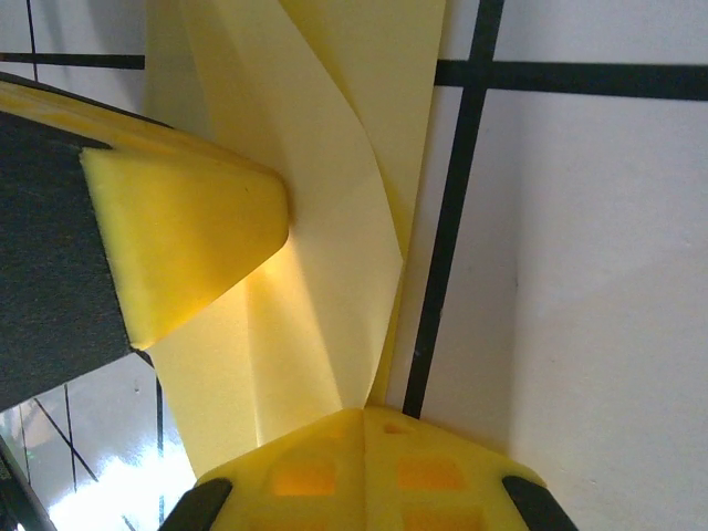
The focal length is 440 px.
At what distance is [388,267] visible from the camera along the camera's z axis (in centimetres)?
8.4

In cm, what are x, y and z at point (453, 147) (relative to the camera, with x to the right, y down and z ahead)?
(1.6, -2.0, 7.2)

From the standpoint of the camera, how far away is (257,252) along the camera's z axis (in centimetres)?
9.1

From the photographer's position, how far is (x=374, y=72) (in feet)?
0.26

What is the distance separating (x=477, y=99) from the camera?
6.8 centimetres

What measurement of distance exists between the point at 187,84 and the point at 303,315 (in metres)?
0.07

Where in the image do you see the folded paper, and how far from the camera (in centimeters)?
(332, 277), 9.3 centimeters

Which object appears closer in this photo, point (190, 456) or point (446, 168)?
point (446, 168)

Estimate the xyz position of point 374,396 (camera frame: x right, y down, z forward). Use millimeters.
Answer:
(4, 27, 92)

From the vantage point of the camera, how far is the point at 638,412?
0.06 metres

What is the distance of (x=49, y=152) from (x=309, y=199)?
4.6cm

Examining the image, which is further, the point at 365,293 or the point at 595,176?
the point at 365,293

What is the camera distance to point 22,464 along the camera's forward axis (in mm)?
338

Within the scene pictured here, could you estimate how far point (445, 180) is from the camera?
0.241 ft

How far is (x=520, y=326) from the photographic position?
0.07 metres

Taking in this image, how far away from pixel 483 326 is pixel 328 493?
36mm

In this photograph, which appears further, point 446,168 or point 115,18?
point 115,18
